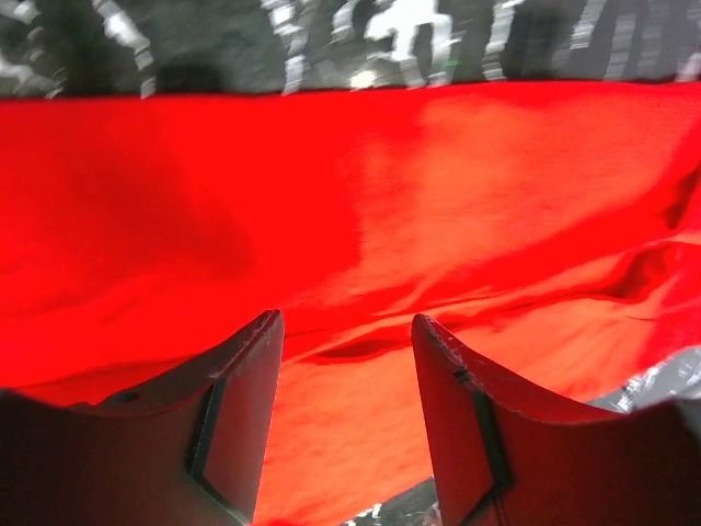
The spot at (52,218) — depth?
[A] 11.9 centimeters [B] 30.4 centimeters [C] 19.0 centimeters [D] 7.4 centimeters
A

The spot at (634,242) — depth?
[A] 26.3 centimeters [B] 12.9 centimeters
A

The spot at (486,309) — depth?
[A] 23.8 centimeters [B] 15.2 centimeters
A

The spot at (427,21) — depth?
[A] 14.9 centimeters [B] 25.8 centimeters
A

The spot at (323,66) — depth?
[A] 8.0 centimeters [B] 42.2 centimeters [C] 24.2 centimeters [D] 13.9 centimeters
D

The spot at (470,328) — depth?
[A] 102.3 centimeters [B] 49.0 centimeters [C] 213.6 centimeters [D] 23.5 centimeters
D

